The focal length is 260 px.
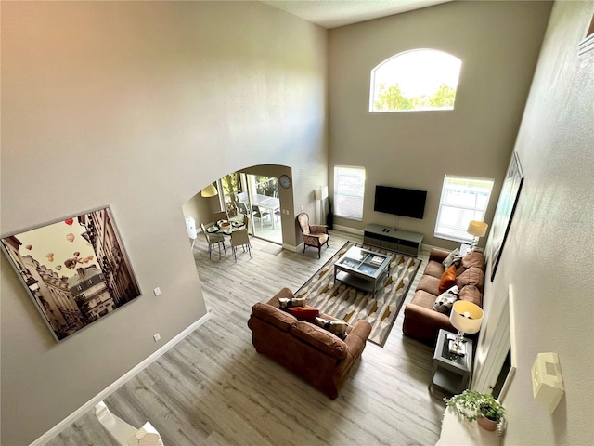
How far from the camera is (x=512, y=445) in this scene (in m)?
1.92

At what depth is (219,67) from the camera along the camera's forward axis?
4.49m

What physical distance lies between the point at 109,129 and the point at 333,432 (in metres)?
4.96

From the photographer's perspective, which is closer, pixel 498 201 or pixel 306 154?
pixel 498 201

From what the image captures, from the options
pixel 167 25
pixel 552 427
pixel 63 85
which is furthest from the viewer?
pixel 167 25

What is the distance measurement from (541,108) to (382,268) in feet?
12.4

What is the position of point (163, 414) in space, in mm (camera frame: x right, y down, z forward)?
(-1918, 2761, 3717)

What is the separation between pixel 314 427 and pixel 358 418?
0.63 meters

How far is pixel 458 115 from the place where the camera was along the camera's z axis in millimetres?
6121

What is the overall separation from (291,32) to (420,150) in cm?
426

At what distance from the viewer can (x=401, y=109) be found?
269 inches

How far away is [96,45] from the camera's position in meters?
3.08

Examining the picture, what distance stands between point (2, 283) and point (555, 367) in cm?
483

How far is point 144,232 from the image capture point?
3.99 m

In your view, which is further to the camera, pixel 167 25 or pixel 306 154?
pixel 306 154

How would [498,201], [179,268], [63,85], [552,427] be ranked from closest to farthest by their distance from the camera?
[552,427], [63,85], [179,268], [498,201]

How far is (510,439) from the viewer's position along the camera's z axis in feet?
6.56

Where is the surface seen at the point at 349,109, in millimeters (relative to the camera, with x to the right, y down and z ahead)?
(1520, -3296, 7480)

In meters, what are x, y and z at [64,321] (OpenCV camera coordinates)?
(-3.02, 1.27, 3.35)

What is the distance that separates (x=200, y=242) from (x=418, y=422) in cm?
752

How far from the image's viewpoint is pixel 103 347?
3.83m

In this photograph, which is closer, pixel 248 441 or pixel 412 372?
pixel 248 441

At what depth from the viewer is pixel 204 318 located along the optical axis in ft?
17.5
